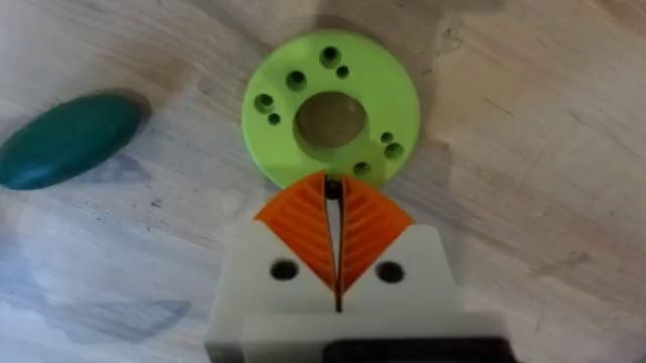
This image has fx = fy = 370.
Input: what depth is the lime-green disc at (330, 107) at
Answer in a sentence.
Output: The z-distance from the camera to the lime-green disc at (330, 107) is 196mm.
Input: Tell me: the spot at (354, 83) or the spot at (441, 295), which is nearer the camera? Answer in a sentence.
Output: Comparing how far the spot at (354, 83) and the spot at (441, 295) are from the camera, the nearer is the spot at (441, 295).
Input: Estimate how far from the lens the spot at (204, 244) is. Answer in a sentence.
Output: From the viewpoint of this photo, the spot at (204, 244) is 241mm away.
